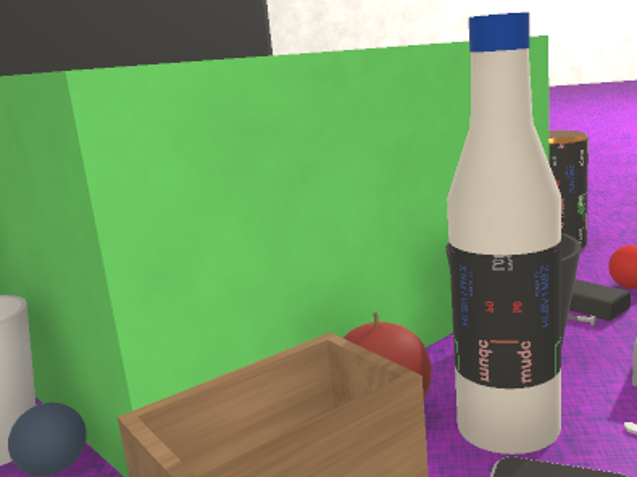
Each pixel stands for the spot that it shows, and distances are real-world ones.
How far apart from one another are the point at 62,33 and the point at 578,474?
88.6cm

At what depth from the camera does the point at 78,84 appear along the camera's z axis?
299 mm

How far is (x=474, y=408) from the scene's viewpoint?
35.5 cm

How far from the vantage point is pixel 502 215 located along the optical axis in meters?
0.314

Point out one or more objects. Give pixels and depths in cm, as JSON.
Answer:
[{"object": "block", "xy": [599, 300], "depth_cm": 49.6}, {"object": "ball", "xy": [631, 266], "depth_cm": 53.1}]

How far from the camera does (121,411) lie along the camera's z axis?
0.353m

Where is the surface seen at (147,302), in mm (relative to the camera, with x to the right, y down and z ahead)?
(-84, 32, 336)

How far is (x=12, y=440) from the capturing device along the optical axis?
374mm

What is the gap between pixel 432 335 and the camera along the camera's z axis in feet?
1.611

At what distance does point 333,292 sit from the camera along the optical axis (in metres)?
0.417

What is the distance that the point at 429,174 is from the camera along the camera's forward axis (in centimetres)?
46.1

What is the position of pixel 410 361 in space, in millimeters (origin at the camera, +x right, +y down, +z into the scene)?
(54, 71, 373)
